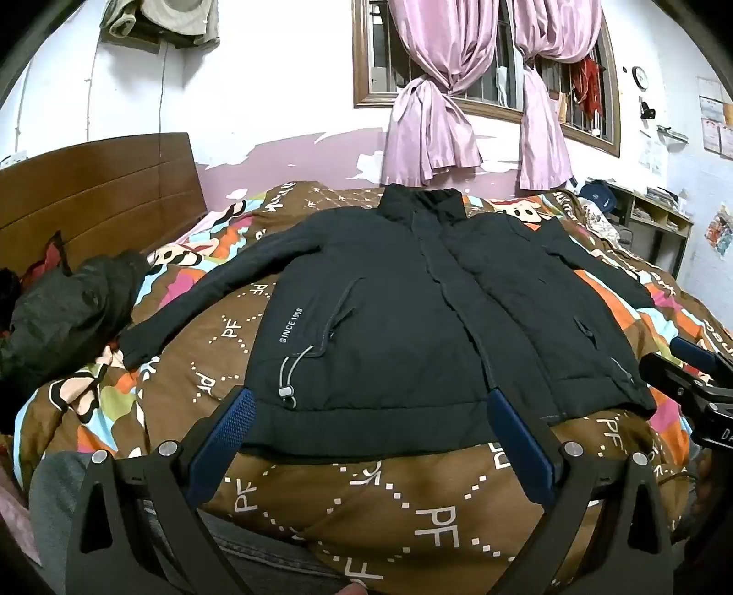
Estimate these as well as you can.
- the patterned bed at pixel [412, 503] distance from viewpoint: 143 mm
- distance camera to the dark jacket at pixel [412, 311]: 293 mm
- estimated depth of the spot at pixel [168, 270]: 561 mm
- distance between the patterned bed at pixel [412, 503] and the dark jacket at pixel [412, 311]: 192 mm
